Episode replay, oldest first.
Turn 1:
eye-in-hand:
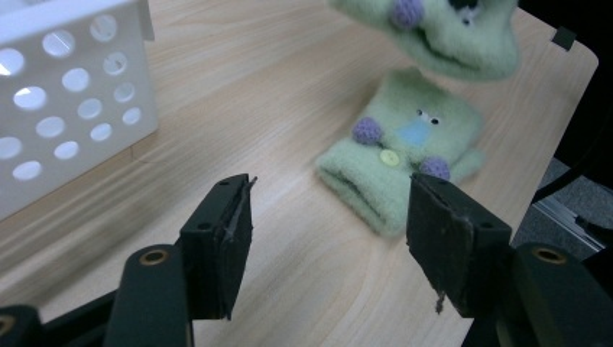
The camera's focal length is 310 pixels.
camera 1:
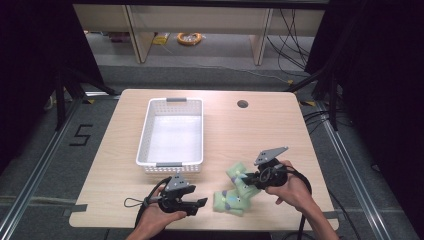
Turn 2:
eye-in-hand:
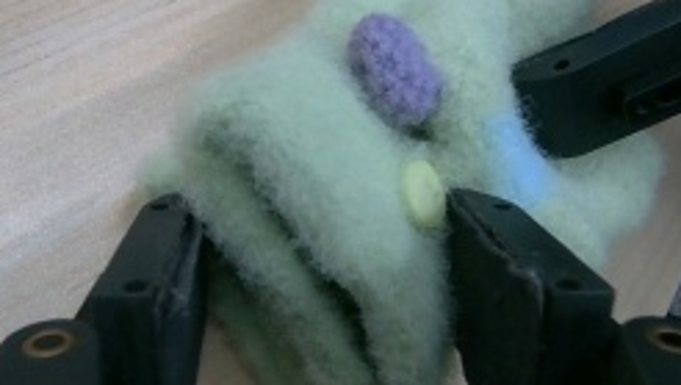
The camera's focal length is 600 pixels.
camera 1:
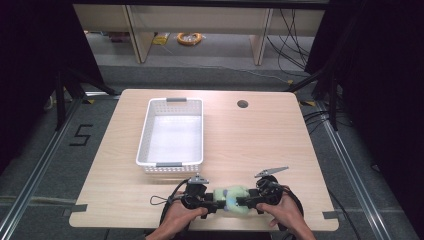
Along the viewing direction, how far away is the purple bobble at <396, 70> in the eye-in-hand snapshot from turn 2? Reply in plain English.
The camera is 10.6 cm from the purple bobble at <396, 70> in the eye-in-hand snapshot from turn 2.
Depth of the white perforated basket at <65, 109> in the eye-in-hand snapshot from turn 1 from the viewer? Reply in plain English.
Its depth is about 11.6 cm.
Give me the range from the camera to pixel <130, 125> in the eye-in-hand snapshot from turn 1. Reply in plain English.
Maybe 14.8 cm.
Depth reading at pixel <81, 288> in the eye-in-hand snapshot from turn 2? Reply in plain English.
It's roughly 9.7 cm from the lens.
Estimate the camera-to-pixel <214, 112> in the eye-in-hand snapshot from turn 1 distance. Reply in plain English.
It's roughly 18.6 cm from the lens.
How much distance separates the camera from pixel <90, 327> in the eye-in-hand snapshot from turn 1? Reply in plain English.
That's 6.2 cm.
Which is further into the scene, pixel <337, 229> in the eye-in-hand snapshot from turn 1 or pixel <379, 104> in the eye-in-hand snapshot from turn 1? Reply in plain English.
Probably pixel <379, 104> in the eye-in-hand snapshot from turn 1.
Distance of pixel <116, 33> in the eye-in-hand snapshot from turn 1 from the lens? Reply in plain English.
Around 11.1 cm.
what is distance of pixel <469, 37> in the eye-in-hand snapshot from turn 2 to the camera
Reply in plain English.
That's 11.7 cm.
